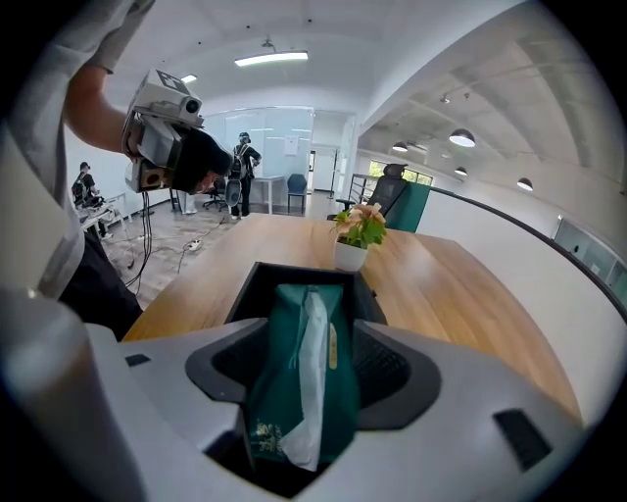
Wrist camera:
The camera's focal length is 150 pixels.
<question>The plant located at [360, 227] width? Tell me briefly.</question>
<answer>The physical width of the plant located at [360, 227] comes out to 93 millimetres.</answer>
